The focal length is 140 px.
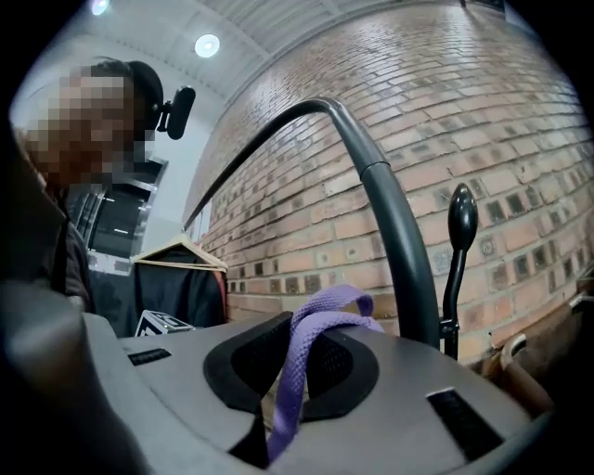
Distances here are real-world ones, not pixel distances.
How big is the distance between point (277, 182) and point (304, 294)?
0.421 metres

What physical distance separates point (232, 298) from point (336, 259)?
503mm

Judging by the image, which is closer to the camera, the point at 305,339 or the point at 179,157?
the point at 305,339

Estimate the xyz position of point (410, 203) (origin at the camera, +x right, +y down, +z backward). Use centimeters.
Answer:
(24.7, -7.2, -25.2)

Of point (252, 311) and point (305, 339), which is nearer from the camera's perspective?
point (305, 339)

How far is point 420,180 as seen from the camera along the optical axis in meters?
0.243

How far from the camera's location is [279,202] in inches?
19.68

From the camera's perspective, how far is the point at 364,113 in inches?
14.13

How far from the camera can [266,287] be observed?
45.4cm

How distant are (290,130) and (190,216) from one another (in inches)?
23.90

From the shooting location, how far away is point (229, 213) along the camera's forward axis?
0.743 meters

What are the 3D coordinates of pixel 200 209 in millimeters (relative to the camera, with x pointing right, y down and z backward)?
(-368, -106, -471)

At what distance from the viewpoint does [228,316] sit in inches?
22.14

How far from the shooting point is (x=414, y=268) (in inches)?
2.62

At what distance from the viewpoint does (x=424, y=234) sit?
0.226 m

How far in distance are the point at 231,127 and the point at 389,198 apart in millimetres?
2076

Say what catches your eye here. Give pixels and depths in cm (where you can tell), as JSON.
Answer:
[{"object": "coat rack", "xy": [397, 231], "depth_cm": 7.6}, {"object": "strap", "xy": [290, 385]}]

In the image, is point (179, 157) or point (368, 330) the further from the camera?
point (179, 157)
